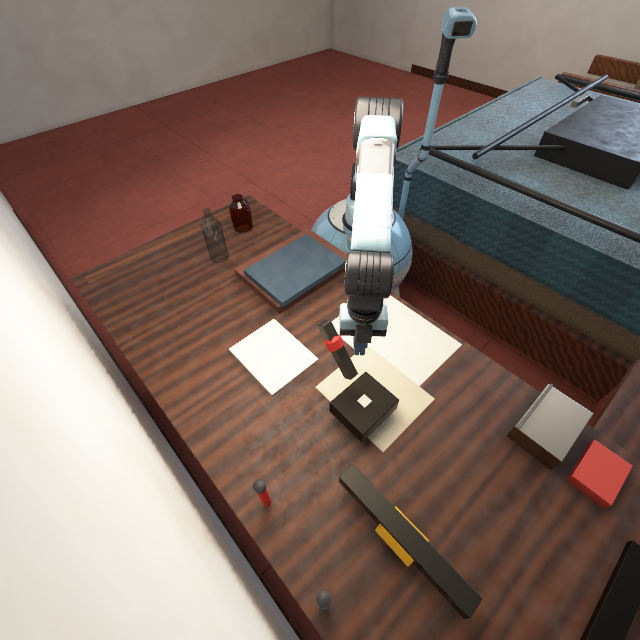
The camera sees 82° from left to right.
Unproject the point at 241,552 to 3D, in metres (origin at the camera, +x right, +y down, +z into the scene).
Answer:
(-0.296, 0.878, 1.386)

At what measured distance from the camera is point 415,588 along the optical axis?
2.500ft

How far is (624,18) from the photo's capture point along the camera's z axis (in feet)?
10.923

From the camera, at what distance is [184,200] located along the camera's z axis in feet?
10.187

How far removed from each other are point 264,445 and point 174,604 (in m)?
0.639

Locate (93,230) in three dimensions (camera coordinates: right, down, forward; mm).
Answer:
(-1760, -695, 2852)

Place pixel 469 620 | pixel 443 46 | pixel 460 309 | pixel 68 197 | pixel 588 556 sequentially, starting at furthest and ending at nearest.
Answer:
1. pixel 68 197
2. pixel 460 309
3. pixel 443 46
4. pixel 588 556
5. pixel 469 620

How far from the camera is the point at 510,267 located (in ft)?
6.024

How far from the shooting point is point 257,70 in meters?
5.206

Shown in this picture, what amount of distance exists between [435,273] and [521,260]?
0.475m

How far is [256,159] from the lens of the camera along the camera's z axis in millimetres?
3546

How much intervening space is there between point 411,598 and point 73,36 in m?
5.305

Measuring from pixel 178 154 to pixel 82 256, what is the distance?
156.2 cm

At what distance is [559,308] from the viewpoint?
1.735m

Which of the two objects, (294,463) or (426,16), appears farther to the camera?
(426,16)

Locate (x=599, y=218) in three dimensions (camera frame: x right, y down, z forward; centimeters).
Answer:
(115.3, -41.9, 151.4)

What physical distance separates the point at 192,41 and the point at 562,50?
415.8 centimetres

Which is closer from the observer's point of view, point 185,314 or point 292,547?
point 292,547

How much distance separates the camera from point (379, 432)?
0.974m

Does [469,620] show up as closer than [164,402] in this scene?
Yes

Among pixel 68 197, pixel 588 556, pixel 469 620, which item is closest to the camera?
pixel 469 620

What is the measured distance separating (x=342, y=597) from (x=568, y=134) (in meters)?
2.260

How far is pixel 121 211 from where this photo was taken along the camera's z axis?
301.3 cm
